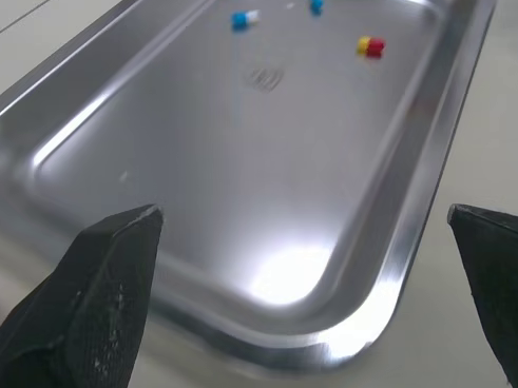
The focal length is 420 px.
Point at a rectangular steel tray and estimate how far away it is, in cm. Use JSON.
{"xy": [287, 152], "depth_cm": 21.3}
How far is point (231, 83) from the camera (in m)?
0.24
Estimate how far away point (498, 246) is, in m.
0.08
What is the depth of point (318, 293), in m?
0.17
